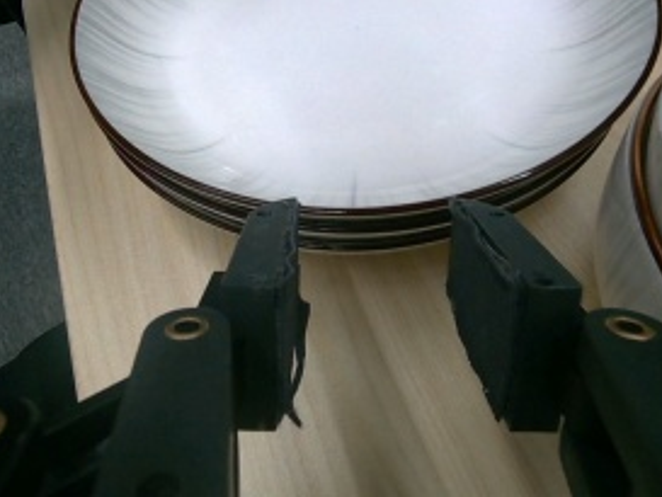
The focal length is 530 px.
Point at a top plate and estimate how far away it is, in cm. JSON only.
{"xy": [360, 61], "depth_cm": 19.7}
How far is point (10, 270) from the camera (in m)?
0.879
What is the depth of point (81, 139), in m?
0.204
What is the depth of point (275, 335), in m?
0.073
